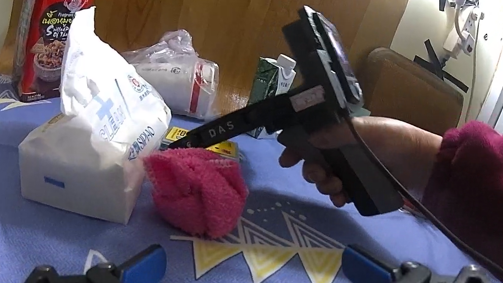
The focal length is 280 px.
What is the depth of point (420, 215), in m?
0.355
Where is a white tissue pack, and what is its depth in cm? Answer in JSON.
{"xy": [81, 161], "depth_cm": 14.5}
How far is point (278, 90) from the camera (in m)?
0.405
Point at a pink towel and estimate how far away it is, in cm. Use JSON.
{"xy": [199, 188], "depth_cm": 17.4}
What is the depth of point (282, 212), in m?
0.256
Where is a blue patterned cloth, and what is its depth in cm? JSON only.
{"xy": [222, 282], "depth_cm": 16.5}
